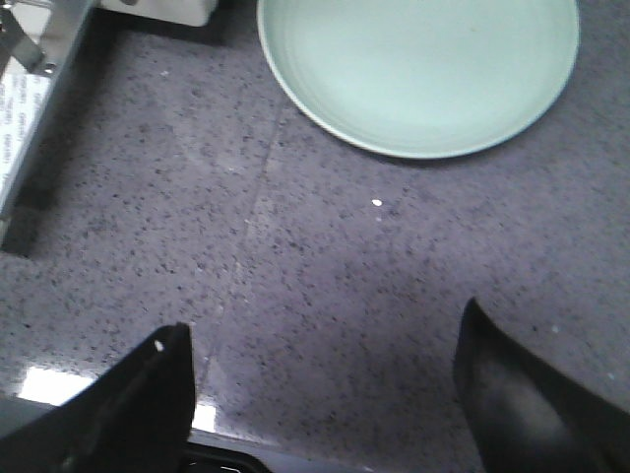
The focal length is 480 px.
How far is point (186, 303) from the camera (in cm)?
27.4
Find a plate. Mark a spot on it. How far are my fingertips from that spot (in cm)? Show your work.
Where the fingertips would meet: pixel (324, 358), depth: about 11.7 cm
Plate: pixel (420, 79), depth: about 31.5 cm
Ahead = object depth - fingertip depth = 31.5 - 11.7 = 19.8 cm
Right of the fingertips: about 6.8 cm
Down from the fingertips: about -12.6 cm
Total distance = sqrt(ahead^2 + right^2 + down^2) = sqrt(19.8^2 + 6.8^2 + (-12.6)^2) = 24.4 cm
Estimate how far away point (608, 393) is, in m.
0.267
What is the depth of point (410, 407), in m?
0.262
